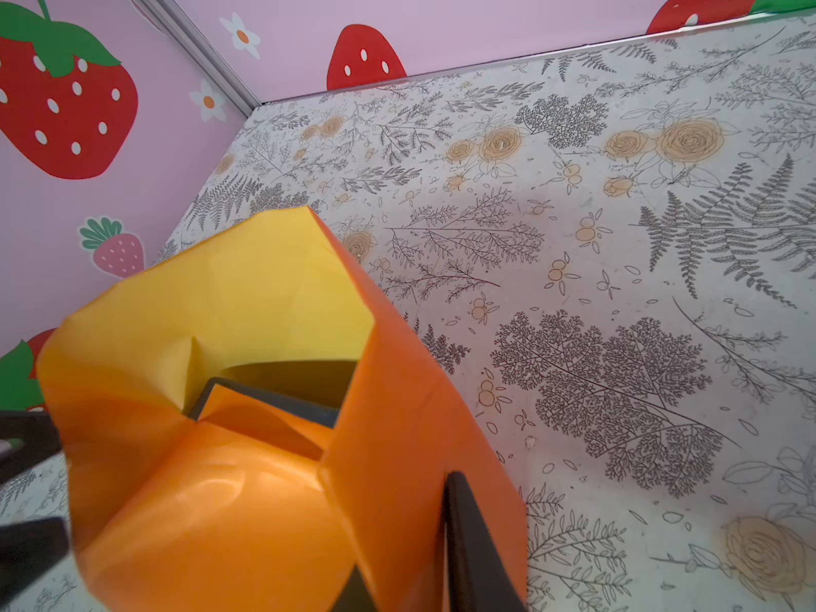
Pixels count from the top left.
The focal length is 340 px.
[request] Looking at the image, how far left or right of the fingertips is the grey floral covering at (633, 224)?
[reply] right 14.4 centimetres
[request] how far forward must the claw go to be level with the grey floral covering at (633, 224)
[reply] approx. 18.0 centimetres
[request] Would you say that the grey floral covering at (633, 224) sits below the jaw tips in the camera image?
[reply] no
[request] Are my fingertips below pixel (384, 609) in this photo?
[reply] no
